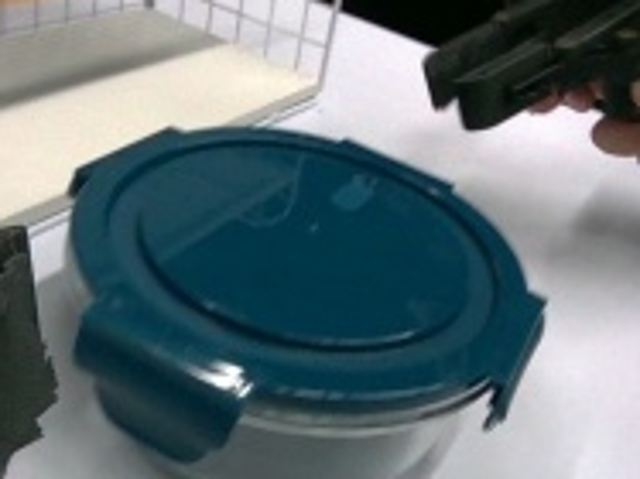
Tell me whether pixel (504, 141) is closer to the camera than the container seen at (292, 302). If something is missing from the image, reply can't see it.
No
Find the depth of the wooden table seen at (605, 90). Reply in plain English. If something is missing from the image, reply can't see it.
can't see it
